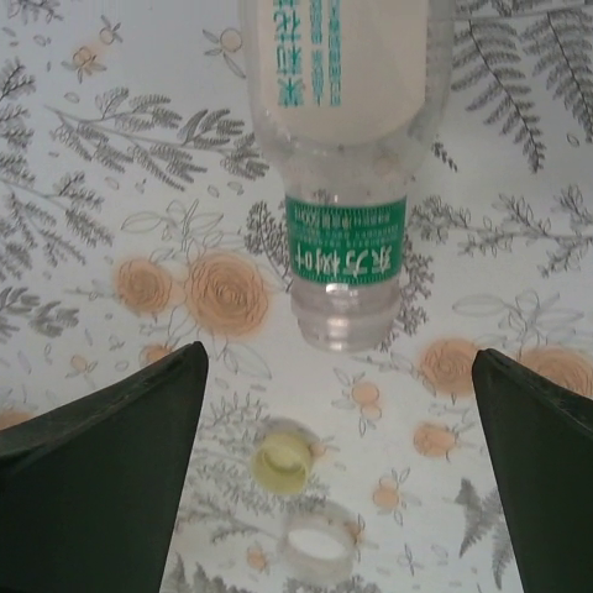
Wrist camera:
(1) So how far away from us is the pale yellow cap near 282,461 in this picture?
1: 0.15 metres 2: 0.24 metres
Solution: 2
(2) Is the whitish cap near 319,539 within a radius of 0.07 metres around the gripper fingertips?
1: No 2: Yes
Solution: 1
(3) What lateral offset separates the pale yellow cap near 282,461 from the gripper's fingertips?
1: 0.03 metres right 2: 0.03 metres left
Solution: 2
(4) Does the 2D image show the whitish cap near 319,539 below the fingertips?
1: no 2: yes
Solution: 2
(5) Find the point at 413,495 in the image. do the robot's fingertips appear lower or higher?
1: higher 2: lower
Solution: 1
